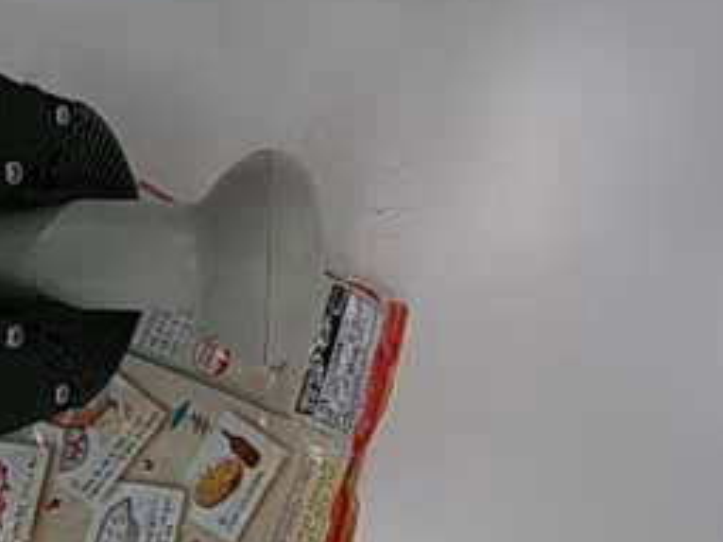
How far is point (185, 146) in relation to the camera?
280 millimetres

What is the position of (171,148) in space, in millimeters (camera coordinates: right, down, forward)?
(-87, -56, 276)

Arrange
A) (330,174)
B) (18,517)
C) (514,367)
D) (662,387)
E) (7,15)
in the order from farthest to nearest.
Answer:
(662,387) → (514,367) → (330,174) → (7,15) → (18,517)

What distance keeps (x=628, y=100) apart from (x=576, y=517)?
0.271m

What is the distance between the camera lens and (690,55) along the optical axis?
44.8 cm

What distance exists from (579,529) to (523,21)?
31.4cm

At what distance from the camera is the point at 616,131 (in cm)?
41.1

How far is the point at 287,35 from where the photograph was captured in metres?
0.304

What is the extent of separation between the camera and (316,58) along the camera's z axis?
0.311m

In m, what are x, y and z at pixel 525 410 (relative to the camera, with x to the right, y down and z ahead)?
(0.096, 0.082, 0.371)

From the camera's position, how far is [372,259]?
1.067ft

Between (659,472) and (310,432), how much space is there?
28.5 cm

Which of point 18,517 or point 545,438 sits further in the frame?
point 545,438

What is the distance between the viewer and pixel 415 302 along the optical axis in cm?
33.7

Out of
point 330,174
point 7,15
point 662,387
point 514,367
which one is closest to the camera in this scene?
point 7,15

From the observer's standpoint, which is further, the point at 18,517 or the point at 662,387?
the point at 662,387

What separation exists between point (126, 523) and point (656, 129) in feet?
1.319

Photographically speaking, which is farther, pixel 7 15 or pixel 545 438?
pixel 545 438

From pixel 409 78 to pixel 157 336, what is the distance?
19.9cm

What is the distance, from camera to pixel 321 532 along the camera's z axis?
25.0 centimetres

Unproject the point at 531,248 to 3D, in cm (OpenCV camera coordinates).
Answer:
(10.1, -1.4, 37.6)

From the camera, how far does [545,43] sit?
1.260 ft

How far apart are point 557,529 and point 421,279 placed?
17.8 cm
